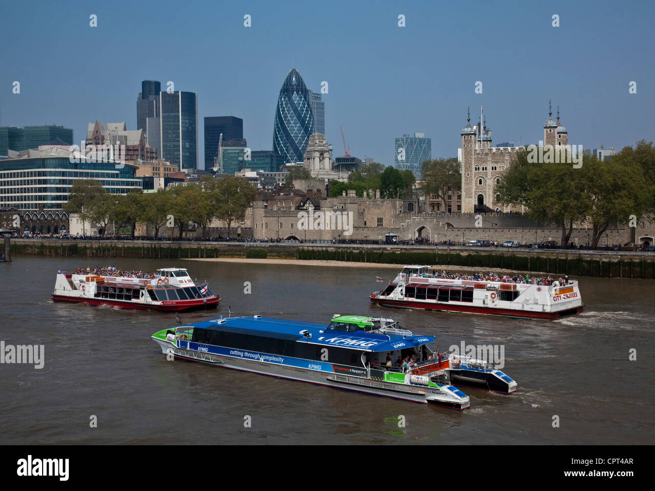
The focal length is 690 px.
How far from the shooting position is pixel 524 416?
2332cm

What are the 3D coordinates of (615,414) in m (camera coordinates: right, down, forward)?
(9.68, 5.70, 23.39)

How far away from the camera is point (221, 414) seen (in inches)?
940

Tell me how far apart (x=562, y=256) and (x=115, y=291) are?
42.9m

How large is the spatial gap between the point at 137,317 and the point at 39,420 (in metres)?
19.9

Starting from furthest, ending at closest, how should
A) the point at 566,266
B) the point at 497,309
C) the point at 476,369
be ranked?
the point at 566,266 → the point at 497,309 → the point at 476,369

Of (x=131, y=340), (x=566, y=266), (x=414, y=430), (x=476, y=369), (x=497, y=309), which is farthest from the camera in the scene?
(x=566, y=266)

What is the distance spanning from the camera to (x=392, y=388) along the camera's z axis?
83.1 feet

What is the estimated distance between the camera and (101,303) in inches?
1885

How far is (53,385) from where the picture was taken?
27.4 metres

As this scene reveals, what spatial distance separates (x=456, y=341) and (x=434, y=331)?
125 inches

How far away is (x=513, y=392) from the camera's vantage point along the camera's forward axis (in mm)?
25617

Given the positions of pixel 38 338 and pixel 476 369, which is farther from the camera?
pixel 38 338

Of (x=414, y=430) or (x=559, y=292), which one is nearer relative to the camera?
(x=414, y=430)

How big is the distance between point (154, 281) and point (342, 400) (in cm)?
2362

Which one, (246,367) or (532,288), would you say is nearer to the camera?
(246,367)

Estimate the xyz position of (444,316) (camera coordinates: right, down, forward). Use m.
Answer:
(7.37, 4.45, 43.71)

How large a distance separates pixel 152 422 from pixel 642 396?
1743 cm

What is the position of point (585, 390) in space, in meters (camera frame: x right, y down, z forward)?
(9.65, 5.43, 26.00)

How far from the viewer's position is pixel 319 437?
2173cm

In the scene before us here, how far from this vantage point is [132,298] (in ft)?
152

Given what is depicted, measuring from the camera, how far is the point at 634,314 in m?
41.8
